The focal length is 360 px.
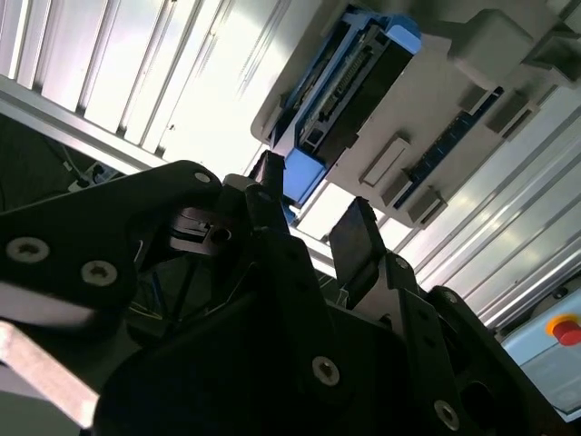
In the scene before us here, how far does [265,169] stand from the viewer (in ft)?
0.462

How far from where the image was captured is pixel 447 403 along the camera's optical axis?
0.235ft

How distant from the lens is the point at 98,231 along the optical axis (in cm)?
7.5

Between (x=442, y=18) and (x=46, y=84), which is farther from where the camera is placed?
(x=46, y=84)

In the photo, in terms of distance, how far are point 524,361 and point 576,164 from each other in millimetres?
256

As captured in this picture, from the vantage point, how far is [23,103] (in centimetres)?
33.3

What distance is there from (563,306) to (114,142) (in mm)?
519

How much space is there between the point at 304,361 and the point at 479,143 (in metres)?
0.341

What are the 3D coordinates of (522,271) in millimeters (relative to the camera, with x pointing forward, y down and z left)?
(431, 68, -282)

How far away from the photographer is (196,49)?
1.013 ft

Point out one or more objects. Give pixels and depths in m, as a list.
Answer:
- holder (436, 119): 0.328 m
- disk (354, 86): 0.174 m
- red button (565, 330): 0.403 m

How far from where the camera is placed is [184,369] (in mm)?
64

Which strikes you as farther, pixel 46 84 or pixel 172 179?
pixel 46 84

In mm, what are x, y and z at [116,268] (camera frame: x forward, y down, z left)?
(69, 10, 33)

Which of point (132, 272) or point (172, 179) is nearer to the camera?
point (132, 272)

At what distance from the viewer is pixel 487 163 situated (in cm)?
35.9

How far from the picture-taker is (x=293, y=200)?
20.2 centimetres

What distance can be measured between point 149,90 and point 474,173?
1.072ft
